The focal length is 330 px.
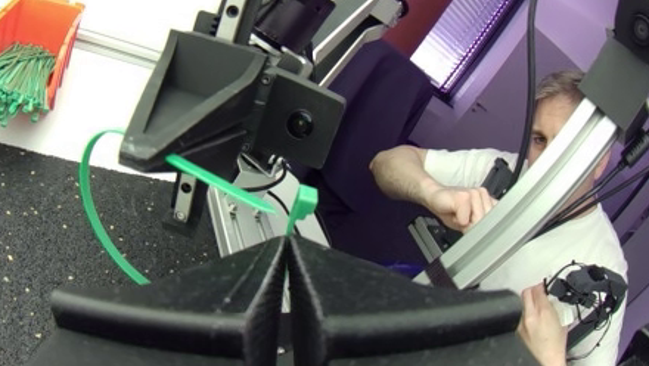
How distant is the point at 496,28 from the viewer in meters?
3.38

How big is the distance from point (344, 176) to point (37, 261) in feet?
3.26

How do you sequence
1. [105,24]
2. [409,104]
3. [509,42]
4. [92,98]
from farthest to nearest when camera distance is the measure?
[509,42], [409,104], [105,24], [92,98]

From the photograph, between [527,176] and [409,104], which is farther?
[409,104]

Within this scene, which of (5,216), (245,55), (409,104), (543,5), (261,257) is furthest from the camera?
(543,5)

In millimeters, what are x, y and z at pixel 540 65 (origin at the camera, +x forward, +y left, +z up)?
(2914, -2392, 1181)

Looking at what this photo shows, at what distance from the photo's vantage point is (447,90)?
381.6 cm

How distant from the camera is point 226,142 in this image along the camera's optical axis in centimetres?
14.1

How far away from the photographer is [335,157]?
1.14 m

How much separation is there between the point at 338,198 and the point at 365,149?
0.690ft

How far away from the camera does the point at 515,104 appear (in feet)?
10.31

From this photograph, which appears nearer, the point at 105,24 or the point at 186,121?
the point at 186,121

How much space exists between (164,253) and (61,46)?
1.521 feet

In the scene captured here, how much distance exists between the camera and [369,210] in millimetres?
1272

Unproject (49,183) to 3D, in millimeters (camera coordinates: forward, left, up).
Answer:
(307, 333, -10)

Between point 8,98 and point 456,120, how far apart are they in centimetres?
398.7

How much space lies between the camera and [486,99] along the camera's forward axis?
3391mm

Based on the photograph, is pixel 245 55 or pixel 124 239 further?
pixel 124 239

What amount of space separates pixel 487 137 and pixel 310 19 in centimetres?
365.3

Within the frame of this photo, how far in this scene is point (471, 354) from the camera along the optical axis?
0.132 ft

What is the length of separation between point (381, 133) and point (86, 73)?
879 millimetres

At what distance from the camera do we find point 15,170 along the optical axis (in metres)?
0.28

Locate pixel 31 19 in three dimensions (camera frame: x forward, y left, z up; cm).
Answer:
(37.5, 52.7, 28.7)
